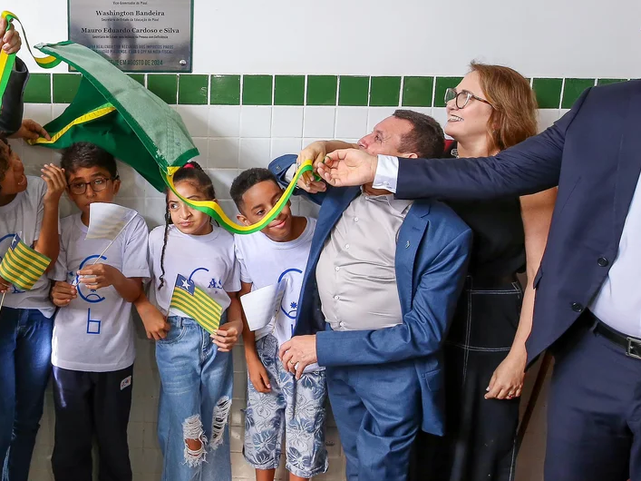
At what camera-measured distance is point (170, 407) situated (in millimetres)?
2502

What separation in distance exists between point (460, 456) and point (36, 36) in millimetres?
2146

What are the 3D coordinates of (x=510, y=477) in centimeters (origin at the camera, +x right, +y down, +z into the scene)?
(65, 82, 245)

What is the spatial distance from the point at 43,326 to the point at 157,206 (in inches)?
24.9

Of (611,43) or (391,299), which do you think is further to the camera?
(611,43)

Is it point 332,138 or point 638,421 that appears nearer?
point 638,421

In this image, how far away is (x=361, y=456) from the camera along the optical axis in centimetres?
229

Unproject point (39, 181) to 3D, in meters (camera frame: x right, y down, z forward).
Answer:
(-1.04, -0.22, 2.40)

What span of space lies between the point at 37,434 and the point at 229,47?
1.75 meters

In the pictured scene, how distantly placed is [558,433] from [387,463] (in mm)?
543

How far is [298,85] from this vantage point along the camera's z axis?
8.46 ft

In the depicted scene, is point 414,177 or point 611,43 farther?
point 611,43

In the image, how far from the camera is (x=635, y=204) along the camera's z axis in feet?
5.94

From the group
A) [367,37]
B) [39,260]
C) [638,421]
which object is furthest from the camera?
[367,37]

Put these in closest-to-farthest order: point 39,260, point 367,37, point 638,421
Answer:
point 638,421
point 39,260
point 367,37

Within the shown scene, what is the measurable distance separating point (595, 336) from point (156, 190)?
1.59 meters

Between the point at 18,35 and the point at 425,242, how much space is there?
147 centimetres

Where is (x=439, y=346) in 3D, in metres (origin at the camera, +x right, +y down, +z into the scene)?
(0.36, 0.33, 2.18)

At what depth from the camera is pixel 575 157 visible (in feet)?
6.29

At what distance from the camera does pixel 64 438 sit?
8.10ft

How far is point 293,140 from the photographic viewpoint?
264 centimetres

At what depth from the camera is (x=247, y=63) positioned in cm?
255

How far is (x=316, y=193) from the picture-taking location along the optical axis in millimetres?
2388
